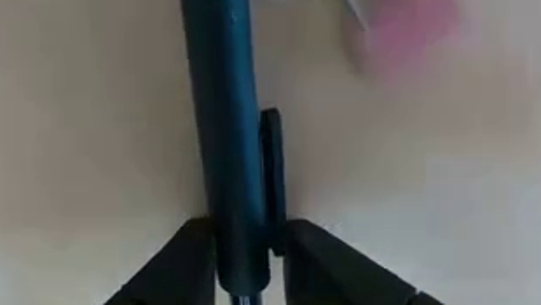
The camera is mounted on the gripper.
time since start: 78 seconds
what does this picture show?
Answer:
a close-up of a dark pen-like object at a black gripper's fingers, over a blurry pale surface.
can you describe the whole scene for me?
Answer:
a dark, pen-like stick with a clip on its side stands nearly upright between two black gripper fingers at the bottom of the view. behind it is a plain, blurry beige and pale grey surface. there's also a blurry pink thing near the top right.
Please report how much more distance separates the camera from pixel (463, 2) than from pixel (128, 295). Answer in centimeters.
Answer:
2.1 cm
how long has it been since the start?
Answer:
78 seconds
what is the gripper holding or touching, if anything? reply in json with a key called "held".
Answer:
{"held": "dark pen-like object with a clip"}
